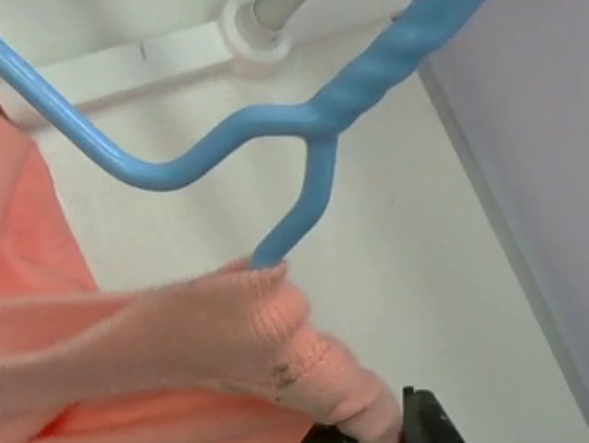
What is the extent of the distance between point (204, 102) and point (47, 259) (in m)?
0.168

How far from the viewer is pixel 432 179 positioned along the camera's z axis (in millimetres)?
634

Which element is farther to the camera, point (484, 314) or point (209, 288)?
point (484, 314)

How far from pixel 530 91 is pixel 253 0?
0.783 ft

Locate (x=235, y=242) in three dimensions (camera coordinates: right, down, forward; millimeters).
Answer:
(-41, 16, 530)

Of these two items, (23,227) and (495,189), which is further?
(495,189)

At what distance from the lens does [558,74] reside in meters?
0.582

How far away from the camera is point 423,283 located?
1.976 ft

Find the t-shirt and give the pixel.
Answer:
(39,362)

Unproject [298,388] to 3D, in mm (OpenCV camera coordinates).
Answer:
(1, 26, 113)

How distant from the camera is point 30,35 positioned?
1.632 feet

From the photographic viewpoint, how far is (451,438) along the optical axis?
0.351 feet

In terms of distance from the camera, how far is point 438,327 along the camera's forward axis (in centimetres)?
59.9

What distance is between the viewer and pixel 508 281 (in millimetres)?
651

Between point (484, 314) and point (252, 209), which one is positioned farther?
point (484, 314)

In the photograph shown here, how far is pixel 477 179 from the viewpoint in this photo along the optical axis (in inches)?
26.12

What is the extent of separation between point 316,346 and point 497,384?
545 millimetres

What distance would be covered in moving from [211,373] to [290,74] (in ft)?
1.552
